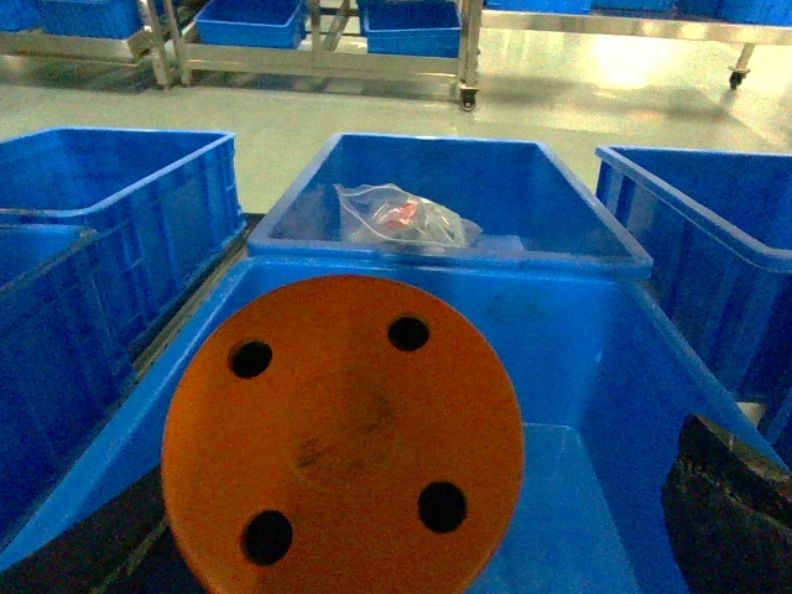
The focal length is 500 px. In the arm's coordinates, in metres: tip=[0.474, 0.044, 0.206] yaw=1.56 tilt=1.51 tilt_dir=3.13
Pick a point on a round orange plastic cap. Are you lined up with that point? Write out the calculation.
Round orange plastic cap: at (343, 433)
Spot straight below the gripper: below the picture
Gap right in the picture ≈ -0.018 m
Gap up in the picture ≈ -0.026 m, ignoring height (the point only appears above the landing spot because of the viewpoint)
Picture right, in the arm's axes = (cos(yaw), sin(yaw)) = (cos(1.56), sin(1.56)) = (0.011, 1.000)
Picture up, in the arm's axes = (-sin(yaw), cos(yaw)) = (-1.000, 0.011)
Move = gap right × picture right + gap up × picture up = -0.018 × (0.011, 1.000) + (-0.026) × (-1.000, 0.011) = (0.026, -0.018) m
Goal = tip + move = (0.474, 0.044) + (0.026, -0.018) = (0.500, 0.026) m
Length of the move = √(0.026² + (-0.018)²) = 0.032 m
Lined up (within 0.02 m)? 0.032 ≥ 0.02, so no
